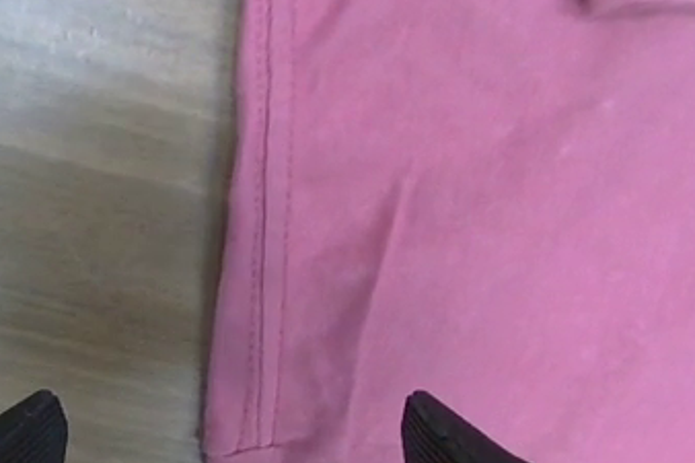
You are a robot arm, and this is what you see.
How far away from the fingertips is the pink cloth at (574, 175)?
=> Approx. 4.5 in
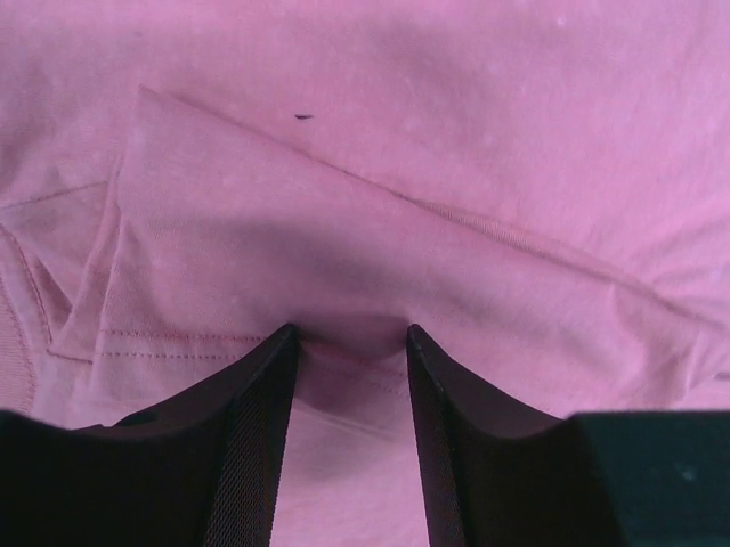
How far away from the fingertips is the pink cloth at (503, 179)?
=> Approx. 2.8 in
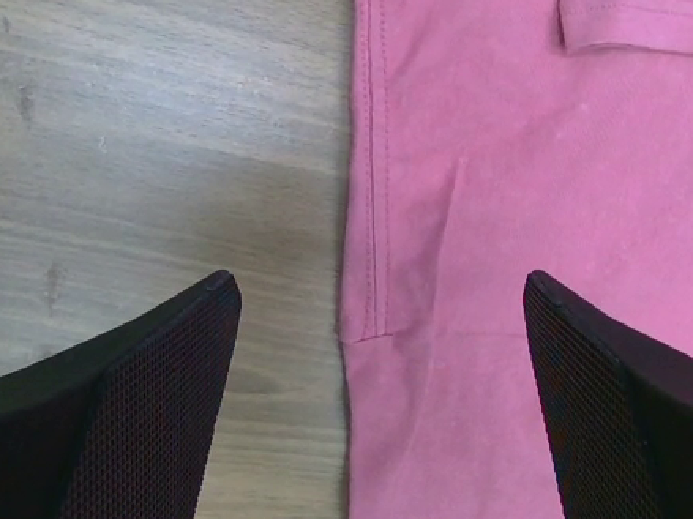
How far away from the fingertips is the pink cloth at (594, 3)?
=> Approx. 6.1 in
